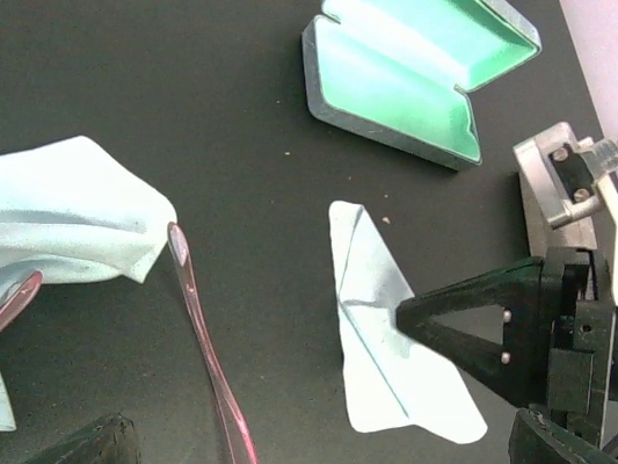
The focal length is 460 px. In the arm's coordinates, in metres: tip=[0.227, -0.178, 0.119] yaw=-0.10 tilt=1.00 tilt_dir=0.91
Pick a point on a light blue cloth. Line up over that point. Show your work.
Light blue cloth: at (56, 209)
Spot straight below the gripper: (149, 441)
Offset right in the picture ≈ -0.049 m
Offset up in the picture ≈ 0.081 m
Picture right, in the arm's axes = (cos(yaw), sin(yaw)) = (cos(-0.10), sin(-0.10)) = (0.995, -0.100)
Picture up, in the arm's axes = (-sin(yaw), cos(yaw)) = (0.100, 0.995)
Move = offset right * picture right + offset up * picture up = -0.049 * (0.995, -0.100) + 0.081 * (0.100, 0.995) = (-0.041, 0.085) m
Goal = tip + move = (0.227, -0.178) + (-0.041, 0.085) = (0.186, -0.093) m
Distance to move = sqrt((-0.041)^2 + 0.085^2) = 0.094 m
Lined up already (within 0.02 m)? 0.094 >= 0.02, so no
